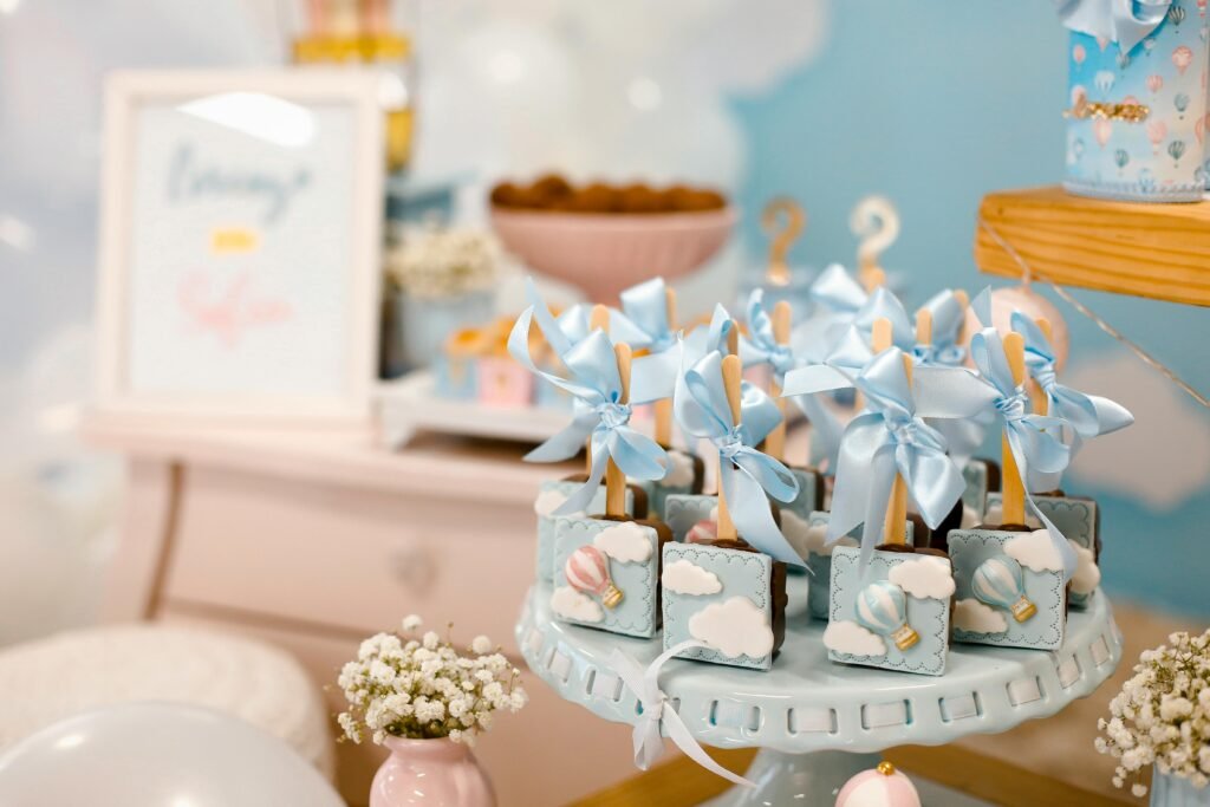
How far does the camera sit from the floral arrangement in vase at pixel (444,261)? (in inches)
Around 56 in.
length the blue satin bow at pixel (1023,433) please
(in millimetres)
Around 109 mm.
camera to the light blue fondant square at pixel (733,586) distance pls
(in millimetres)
Around 874 mm.
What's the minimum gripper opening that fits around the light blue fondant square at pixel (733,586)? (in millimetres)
Around 48 mm.
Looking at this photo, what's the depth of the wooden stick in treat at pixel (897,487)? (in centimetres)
Around 88 cm.
